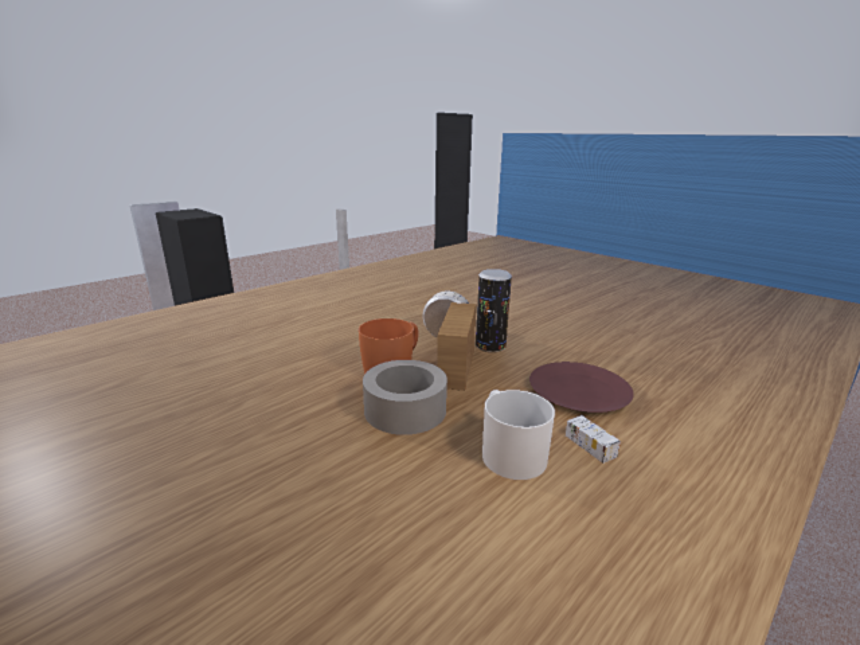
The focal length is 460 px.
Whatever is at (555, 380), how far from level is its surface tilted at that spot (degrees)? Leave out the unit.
2

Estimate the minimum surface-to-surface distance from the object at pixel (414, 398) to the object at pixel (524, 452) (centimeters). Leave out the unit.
6

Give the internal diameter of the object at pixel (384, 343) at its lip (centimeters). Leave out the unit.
8

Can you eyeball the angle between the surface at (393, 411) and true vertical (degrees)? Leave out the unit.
0

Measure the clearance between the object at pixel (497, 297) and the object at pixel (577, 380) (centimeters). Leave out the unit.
9

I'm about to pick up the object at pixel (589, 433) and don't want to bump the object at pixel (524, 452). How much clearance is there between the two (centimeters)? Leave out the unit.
4

